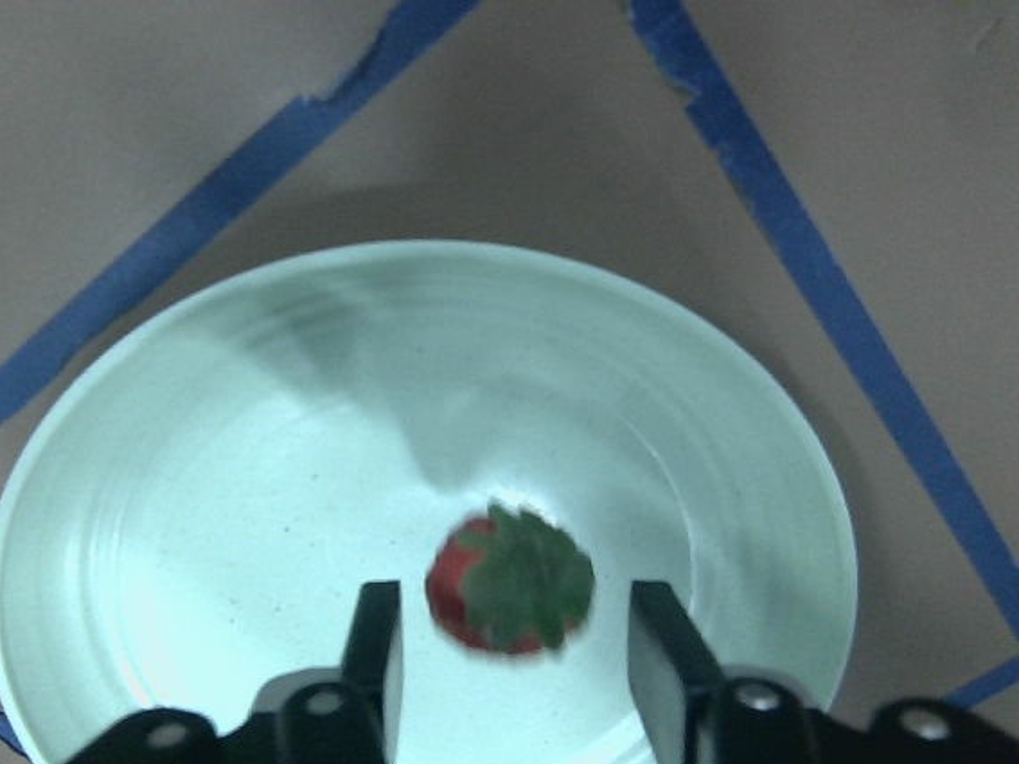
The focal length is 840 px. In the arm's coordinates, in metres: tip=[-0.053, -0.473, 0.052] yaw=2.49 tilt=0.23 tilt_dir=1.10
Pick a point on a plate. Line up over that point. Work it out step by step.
Plate: pixel (277, 448)
Going straight down, the gripper lands at: (508, 556)
Error right in the picture ≈ -0.051 m
Error up in the picture ≈ 0.020 m
Picture right, in the arm's axes = (cos(yaw), sin(yaw)) = (cos(2.49), sin(2.49)) = (-0.795, 0.606)
Picture up, in the arm's axes = (-sin(yaw), cos(yaw)) = (-0.606, -0.795)
Move = error right × picture right + error up × picture up = -0.051 × (-0.795, 0.606) + 0.020 × (-0.606, -0.795) = (0.028, -0.047) m
Target = tip + move = (-0.053, -0.473) + (0.028, -0.047) = (-0.025, -0.520) m
Length of the move = √(0.028² + (-0.047)²) = 0.055 m
Lined up before the move (within 0.02 m)? 0.055 ≥ 0.02, so no
